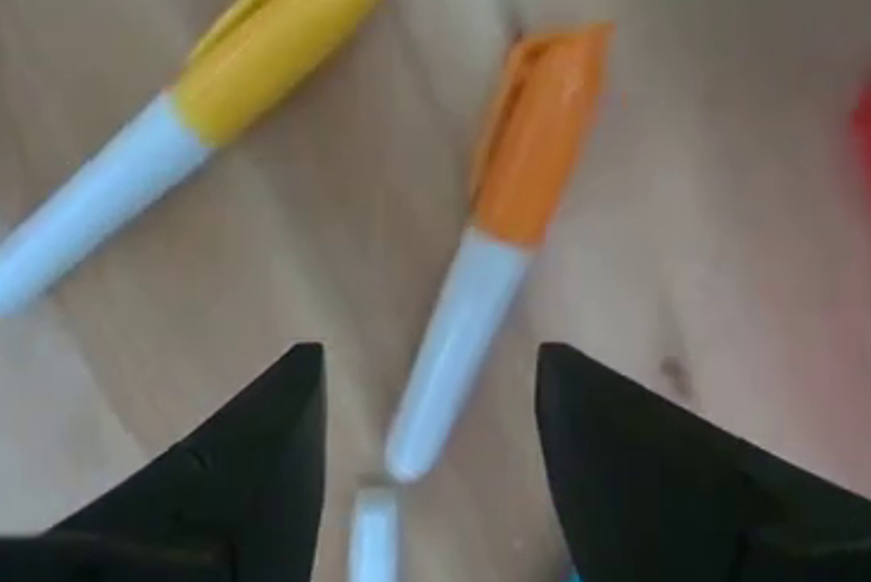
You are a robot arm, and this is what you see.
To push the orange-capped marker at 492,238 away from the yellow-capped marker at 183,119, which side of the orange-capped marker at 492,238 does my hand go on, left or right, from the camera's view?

Left.

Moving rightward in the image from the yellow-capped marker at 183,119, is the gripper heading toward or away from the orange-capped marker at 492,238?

Toward.

